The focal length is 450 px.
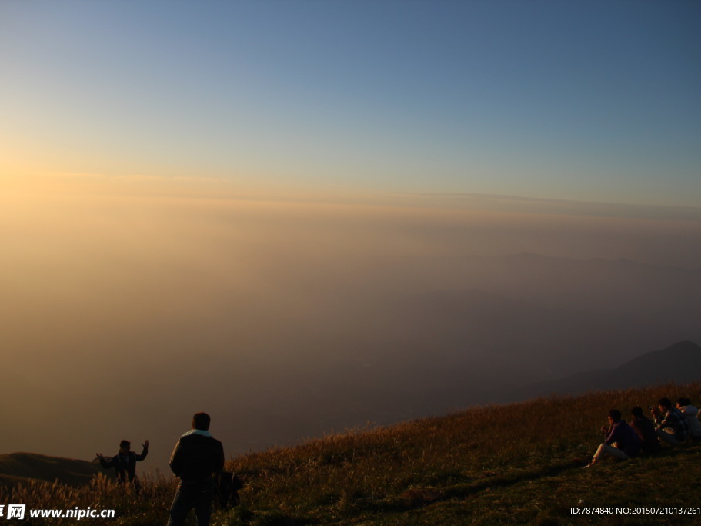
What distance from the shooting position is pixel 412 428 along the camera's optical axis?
1267 cm

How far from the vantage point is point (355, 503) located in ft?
21.9

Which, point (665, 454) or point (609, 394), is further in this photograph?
point (609, 394)

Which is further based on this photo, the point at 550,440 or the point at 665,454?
the point at 550,440

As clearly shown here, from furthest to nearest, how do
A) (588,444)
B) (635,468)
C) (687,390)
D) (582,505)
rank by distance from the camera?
(687,390), (588,444), (635,468), (582,505)

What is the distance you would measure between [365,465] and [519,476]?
2.83 m

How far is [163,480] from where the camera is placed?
26.8ft

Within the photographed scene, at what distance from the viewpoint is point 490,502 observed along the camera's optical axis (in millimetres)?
6416

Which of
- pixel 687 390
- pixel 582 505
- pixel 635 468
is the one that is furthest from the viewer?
pixel 687 390

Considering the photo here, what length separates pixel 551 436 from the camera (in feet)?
31.9

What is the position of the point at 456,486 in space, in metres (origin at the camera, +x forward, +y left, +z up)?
(7.30, -1.73, -3.64)

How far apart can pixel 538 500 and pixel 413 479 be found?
2167 mm

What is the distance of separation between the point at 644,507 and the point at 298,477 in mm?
5319

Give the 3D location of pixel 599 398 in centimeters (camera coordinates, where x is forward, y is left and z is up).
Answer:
(1345, -746, -406)

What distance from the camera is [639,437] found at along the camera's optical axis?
8.04 m

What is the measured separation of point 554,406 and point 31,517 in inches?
503

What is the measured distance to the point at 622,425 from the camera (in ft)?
25.6

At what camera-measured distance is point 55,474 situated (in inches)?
894

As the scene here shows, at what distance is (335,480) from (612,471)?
452 cm

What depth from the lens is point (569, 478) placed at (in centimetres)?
717

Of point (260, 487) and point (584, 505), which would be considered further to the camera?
point (260, 487)

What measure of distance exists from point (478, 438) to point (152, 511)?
23.3ft

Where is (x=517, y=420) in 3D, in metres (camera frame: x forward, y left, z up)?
(12.08, -4.49, -4.24)
